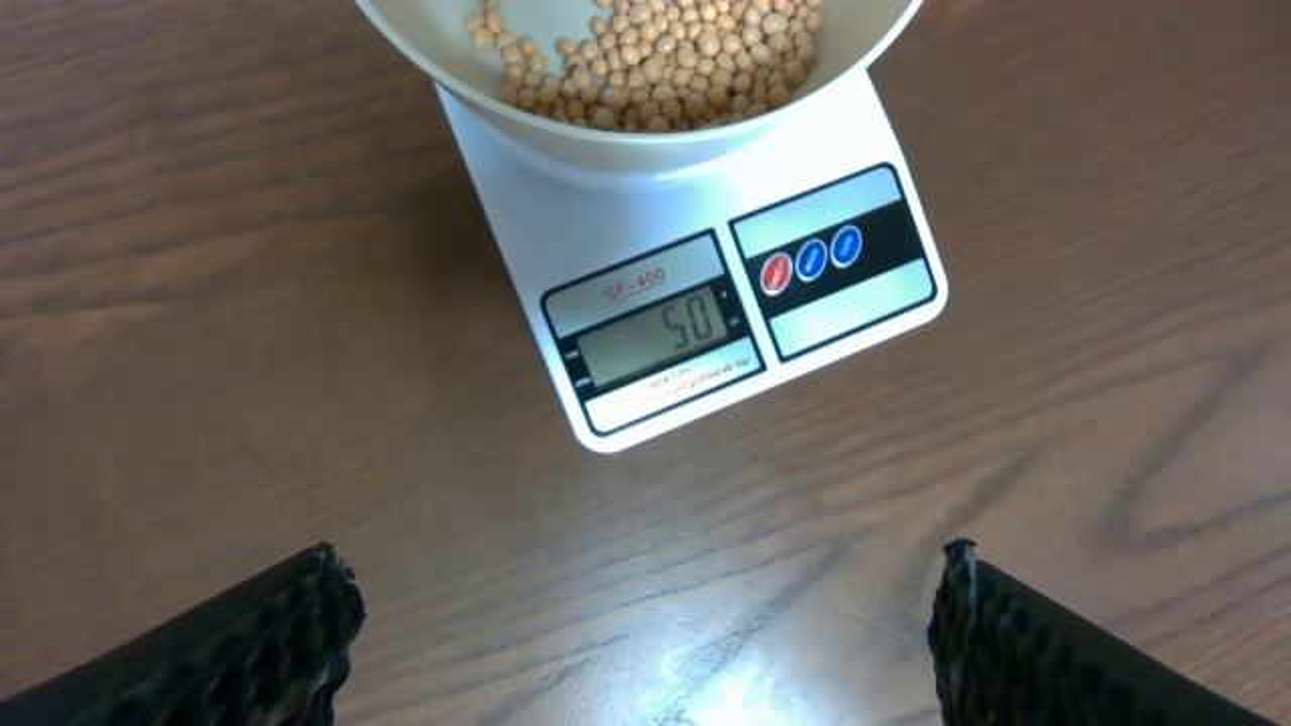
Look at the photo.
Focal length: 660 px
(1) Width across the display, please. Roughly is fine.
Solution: 2 cm
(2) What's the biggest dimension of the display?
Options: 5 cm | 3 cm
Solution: 5 cm
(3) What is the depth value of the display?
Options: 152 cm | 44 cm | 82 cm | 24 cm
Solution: 24 cm
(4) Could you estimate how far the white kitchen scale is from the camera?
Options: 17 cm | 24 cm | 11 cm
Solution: 24 cm
